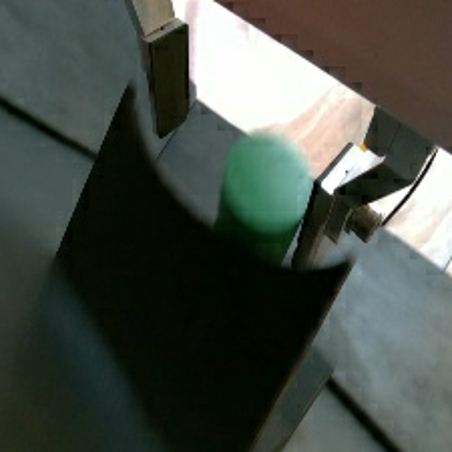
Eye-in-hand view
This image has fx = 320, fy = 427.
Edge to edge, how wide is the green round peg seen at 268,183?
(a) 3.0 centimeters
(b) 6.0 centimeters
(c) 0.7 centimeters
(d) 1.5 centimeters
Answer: (a)
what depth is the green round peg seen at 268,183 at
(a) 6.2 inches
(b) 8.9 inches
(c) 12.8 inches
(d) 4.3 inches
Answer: (d)
